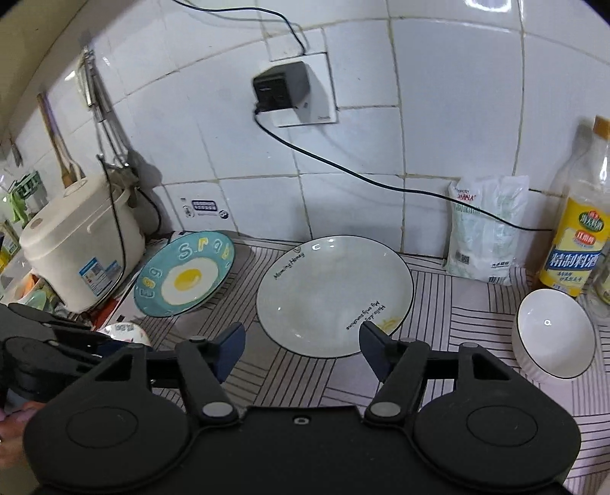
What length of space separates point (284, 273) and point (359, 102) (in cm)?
24.8

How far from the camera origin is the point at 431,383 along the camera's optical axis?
0.253 meters

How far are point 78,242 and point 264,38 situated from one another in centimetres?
43.9

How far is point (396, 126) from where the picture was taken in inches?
11.67

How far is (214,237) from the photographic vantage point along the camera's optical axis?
505 mm

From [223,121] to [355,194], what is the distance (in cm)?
22.1

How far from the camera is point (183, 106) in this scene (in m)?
0.366

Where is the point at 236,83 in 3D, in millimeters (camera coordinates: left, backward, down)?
(84, -317, -235)

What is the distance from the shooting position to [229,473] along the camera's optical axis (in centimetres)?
3.8

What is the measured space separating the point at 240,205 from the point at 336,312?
0.256 meters

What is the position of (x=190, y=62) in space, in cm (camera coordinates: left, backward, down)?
(15.5, -30.6, -28.0)

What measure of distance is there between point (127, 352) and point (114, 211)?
1.551 feet

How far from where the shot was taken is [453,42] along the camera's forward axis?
0.647 ft

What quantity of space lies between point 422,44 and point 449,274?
0.305 m

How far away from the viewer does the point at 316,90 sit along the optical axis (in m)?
0.292

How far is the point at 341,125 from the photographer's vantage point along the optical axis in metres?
0.322

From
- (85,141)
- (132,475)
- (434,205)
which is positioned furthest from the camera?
(85,141)

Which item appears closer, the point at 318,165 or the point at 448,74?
the point at 448,74

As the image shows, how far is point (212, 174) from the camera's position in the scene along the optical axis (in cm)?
44.9

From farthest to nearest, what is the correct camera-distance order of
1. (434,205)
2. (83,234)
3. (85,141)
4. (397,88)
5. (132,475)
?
(85,141) → (83,234) → (434,205) → (397,88) → (132,475)

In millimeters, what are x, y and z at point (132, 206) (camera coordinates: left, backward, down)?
(352, -518, -113)

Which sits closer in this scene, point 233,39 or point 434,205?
point 233,39

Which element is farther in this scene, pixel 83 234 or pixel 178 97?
pixel 83 234
